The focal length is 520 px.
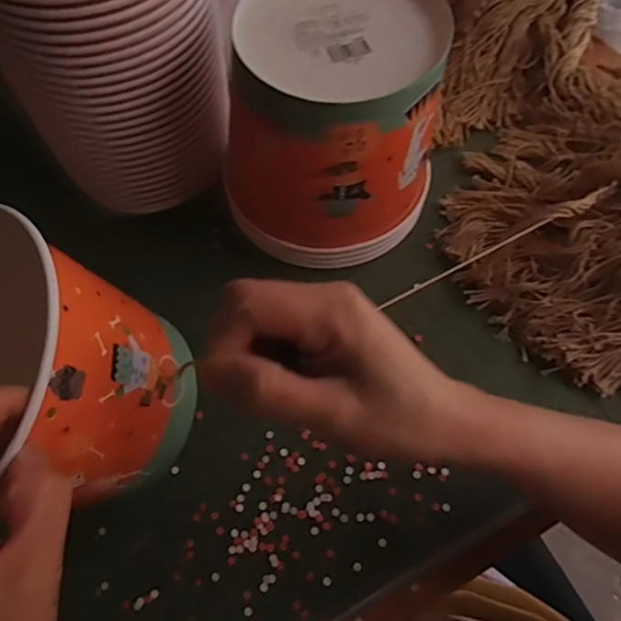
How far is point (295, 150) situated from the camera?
333 mm

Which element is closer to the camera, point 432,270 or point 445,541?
point 445,541

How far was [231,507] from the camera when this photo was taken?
354 mm

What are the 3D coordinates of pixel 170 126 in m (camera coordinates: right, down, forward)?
(-0.106, -0.138, 0.384)

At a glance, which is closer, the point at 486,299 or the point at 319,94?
the point at 319,94

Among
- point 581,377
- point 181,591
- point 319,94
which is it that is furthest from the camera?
point 581,377

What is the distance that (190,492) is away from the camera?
0.355 meters

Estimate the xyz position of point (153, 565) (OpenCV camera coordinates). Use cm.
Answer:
(-10.4, 16.9, 33.6)

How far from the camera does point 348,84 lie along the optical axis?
309 mm

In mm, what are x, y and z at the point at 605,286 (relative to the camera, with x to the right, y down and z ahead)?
(206, -17, 399)

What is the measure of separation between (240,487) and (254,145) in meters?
0.234

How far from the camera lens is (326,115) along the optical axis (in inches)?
11.99

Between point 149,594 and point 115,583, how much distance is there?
0.078 feet

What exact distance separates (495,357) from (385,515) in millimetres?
142

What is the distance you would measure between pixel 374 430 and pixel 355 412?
0.012 m

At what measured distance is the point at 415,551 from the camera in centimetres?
35.2

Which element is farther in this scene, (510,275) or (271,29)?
(510,275)

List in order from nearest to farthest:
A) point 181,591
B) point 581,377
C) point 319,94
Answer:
point 319,94, point 181,591, point 581,377

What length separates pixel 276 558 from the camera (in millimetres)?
343

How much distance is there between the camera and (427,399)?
227 millimetres

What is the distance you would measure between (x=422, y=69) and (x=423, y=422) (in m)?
0.209

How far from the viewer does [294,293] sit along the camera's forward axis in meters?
0.205

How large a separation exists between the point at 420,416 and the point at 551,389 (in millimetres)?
215
